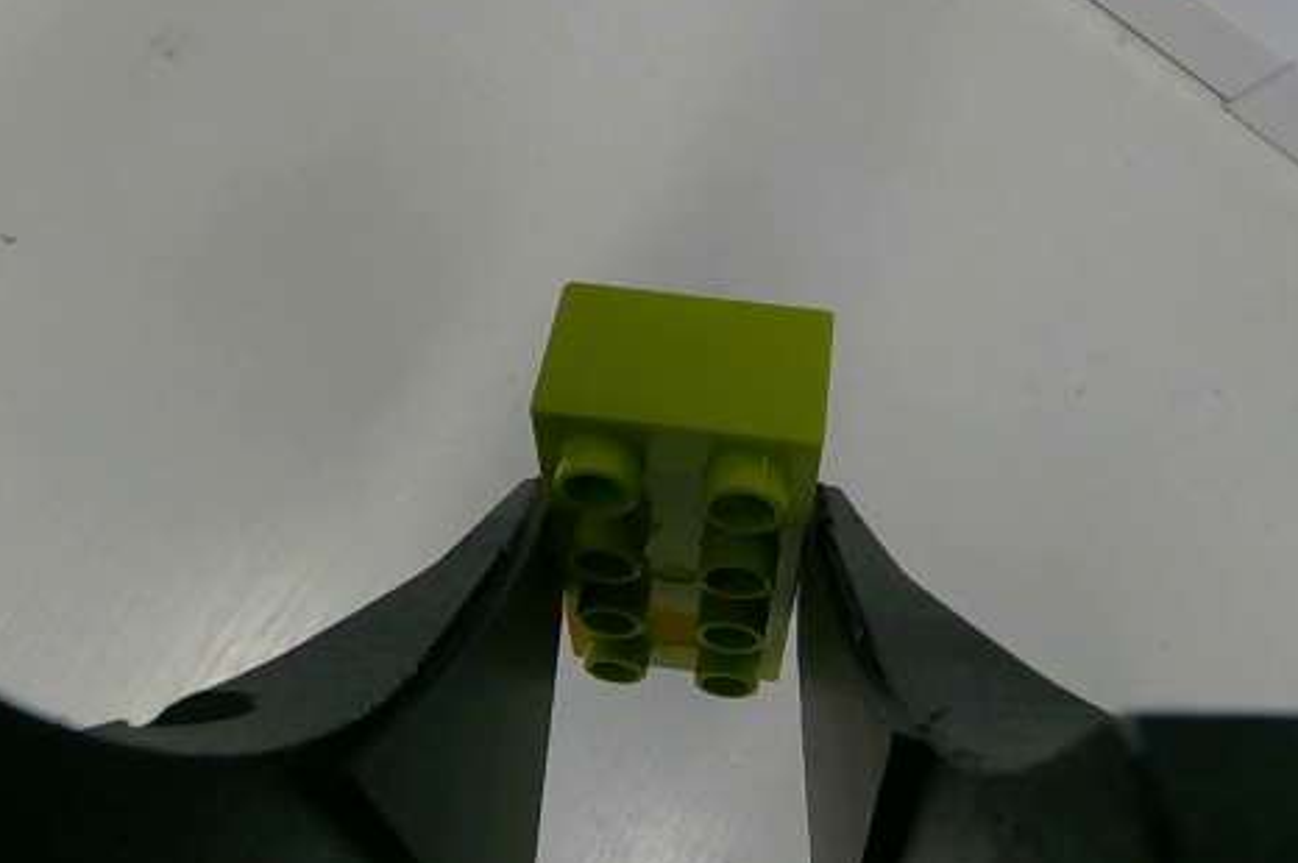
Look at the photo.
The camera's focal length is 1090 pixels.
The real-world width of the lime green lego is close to 3.0 centimetres.
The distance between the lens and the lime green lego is 11.5 centimetres.
